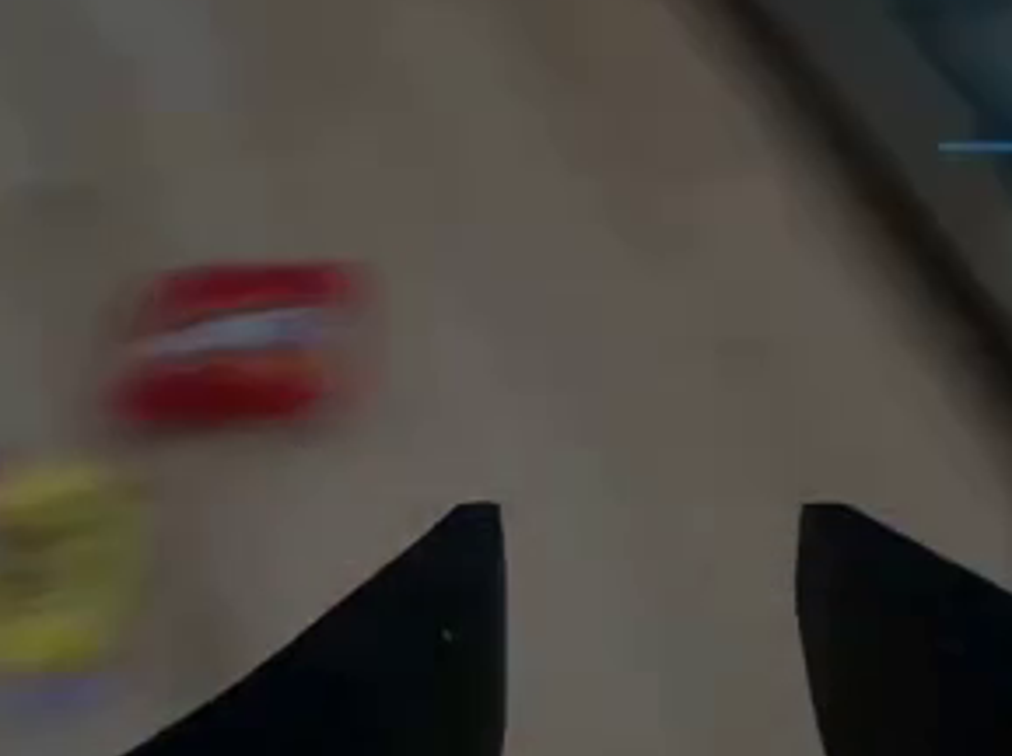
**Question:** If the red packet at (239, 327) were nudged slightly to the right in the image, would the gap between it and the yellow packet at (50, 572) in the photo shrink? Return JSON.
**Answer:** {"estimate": "no"}

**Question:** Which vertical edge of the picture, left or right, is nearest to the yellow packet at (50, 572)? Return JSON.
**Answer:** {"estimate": "left"}

